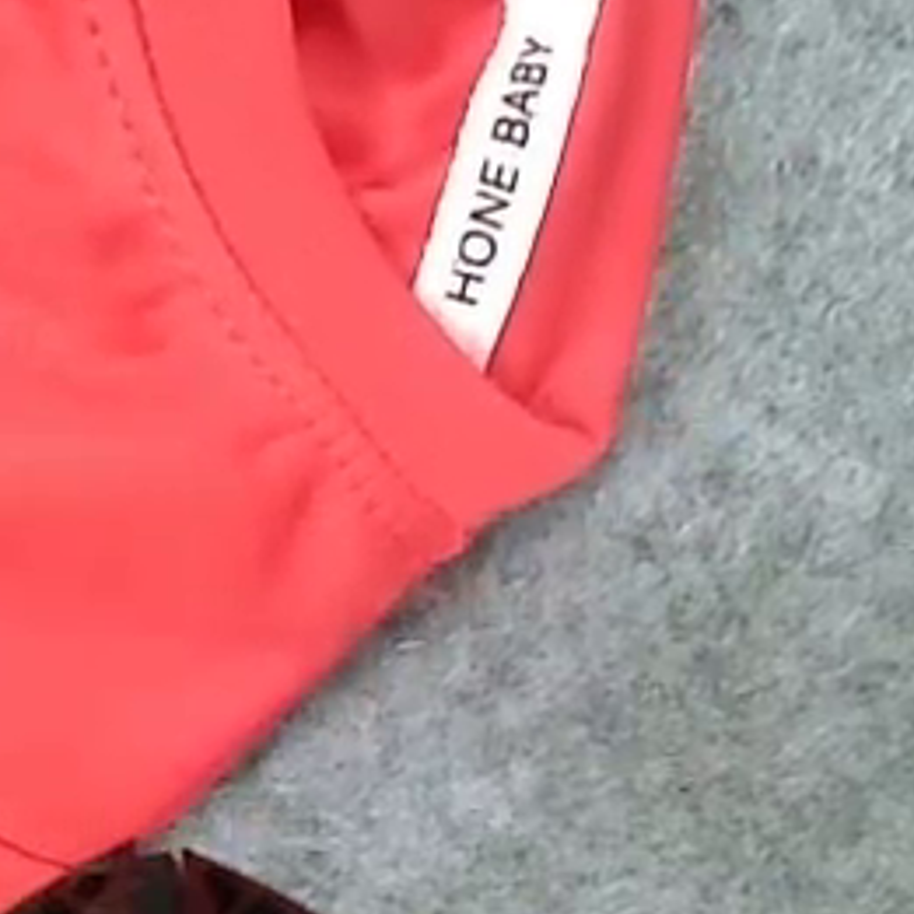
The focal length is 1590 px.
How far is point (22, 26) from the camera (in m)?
0.162
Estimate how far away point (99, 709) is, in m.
0.180
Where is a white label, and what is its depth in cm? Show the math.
Pixel: (516, 124)
Opposite edges: (474, 90), (573, 115)
Size in pixels = √((573 − 474)² + (115 − 90)²) = 102 px
True size ≈ 1.0 cm
Depth = focal length × true size / size in pixels = 1590 × 1.0 / 102 = 15.6 cm
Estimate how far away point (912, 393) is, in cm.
18.9
